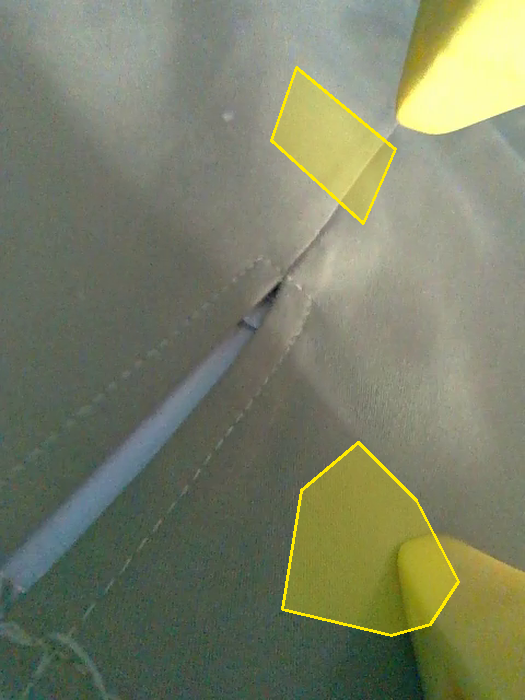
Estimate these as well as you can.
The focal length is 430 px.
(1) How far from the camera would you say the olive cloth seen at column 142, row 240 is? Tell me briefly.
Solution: 0.100 meters from the camera.
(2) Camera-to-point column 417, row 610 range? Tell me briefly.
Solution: Looks like 0.078 meters.
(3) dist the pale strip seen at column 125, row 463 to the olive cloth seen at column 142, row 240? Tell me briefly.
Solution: Around 0.053 meters, point to point.
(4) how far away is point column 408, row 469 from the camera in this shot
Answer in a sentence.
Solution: I'd estimate 0.100 meters.
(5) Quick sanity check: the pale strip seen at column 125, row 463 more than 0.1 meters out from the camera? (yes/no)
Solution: No
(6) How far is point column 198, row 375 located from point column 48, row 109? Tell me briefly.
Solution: Around 0.081 meters, point to point.
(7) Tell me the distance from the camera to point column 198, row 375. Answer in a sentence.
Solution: I'd estimate 0.089 meters.
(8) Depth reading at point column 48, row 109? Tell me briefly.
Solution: Roughly 0.108 meters.
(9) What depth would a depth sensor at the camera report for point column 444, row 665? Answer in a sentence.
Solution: Point column 444, row 665 sits about 0.069 meters away.
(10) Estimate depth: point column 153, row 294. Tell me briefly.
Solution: Around 0.094 meters.
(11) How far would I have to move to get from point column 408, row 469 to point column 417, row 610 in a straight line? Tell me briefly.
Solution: About 0.031 meters apart.
